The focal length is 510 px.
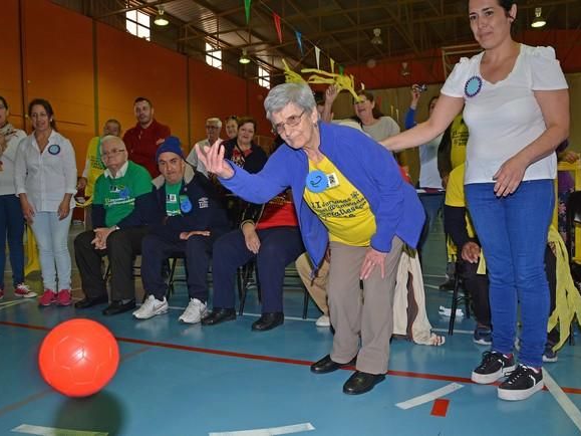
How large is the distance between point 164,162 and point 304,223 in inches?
77.9

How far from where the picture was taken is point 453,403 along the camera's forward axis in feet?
7.22

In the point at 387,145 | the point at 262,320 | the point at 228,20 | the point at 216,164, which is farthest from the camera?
the point at 228,20

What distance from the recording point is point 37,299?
15.5 ft

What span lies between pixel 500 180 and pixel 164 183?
306 cm

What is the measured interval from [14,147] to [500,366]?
458 centimetres

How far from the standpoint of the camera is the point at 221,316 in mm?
3768

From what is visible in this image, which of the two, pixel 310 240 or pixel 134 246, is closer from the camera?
pixel 310 240

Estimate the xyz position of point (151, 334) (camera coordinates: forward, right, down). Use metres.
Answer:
(3.51, -0.97, 0.80)

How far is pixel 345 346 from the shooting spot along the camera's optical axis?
269 cm

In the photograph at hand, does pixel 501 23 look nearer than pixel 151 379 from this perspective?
Yes

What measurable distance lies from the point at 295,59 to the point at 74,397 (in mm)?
19944

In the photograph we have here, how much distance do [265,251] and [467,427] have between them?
6.44 ft

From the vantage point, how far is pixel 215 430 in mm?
2004

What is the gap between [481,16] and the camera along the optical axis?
6.92ft

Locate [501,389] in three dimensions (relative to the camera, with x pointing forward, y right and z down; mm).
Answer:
(2217, 924, 750)

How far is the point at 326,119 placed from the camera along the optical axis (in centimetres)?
402

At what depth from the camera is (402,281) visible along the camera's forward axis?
312 cm

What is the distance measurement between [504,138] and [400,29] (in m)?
16.0

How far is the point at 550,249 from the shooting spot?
9.05 ft

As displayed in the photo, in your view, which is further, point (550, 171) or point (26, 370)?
point (26, 370)

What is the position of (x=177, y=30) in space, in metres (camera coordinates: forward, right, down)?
(17.56, -3.94, -6.50)

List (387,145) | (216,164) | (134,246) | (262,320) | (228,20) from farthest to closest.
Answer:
(228,20)
(134,246)
(262,320)
(387,145)
(216,164)
